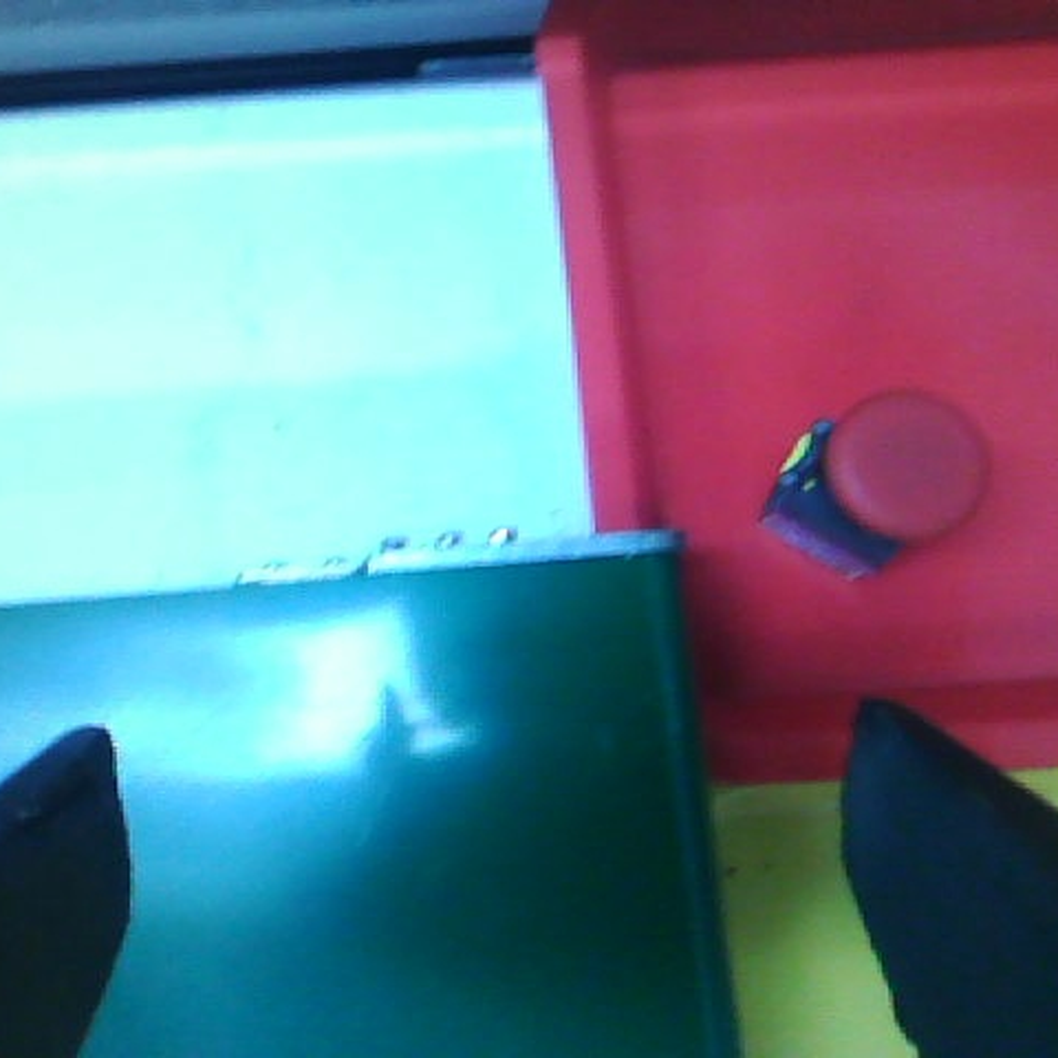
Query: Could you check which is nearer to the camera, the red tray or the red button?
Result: The red button.
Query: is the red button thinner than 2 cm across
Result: No.
